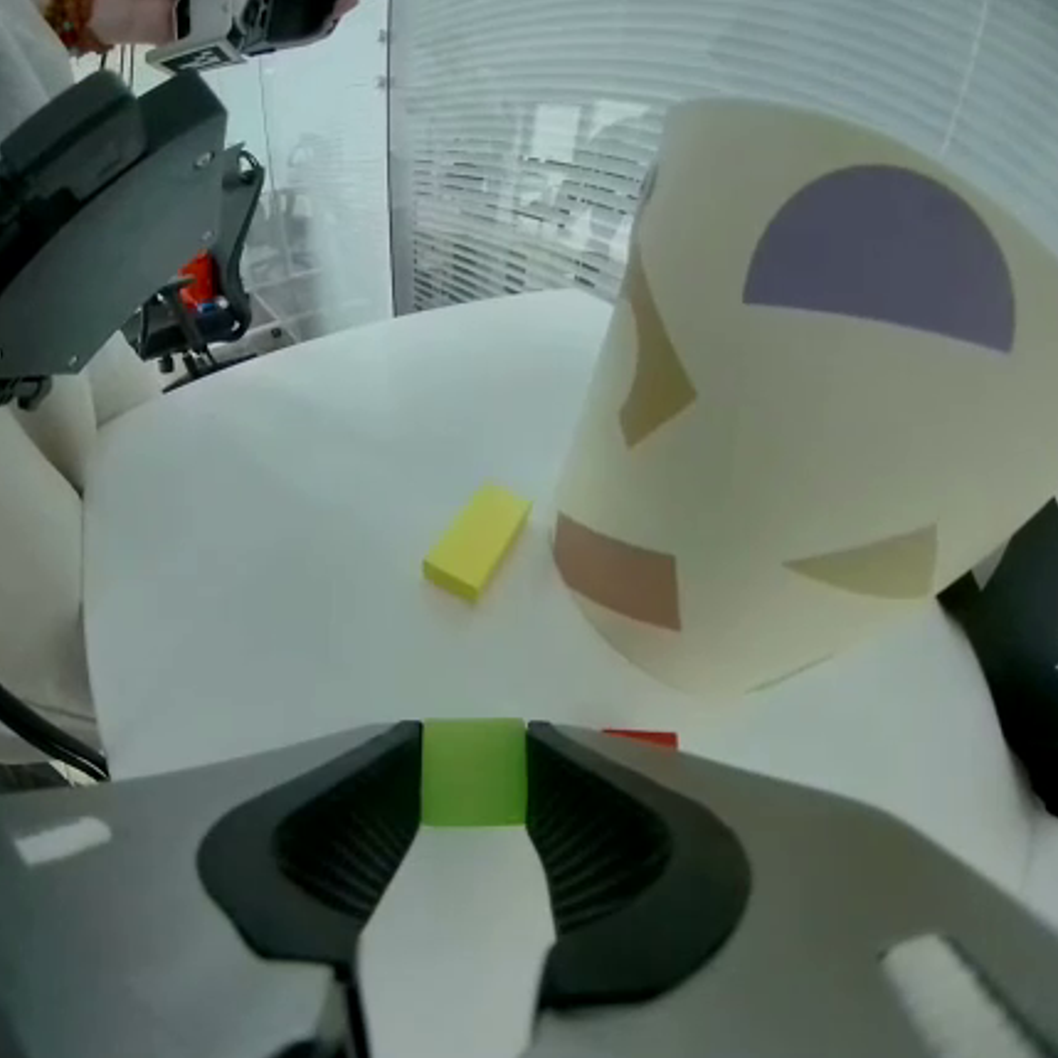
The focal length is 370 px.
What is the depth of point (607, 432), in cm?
12.4
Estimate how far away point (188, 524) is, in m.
0.18
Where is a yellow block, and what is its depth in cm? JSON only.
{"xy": [479, 541], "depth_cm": 17.5}
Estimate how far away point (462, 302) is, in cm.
74.2
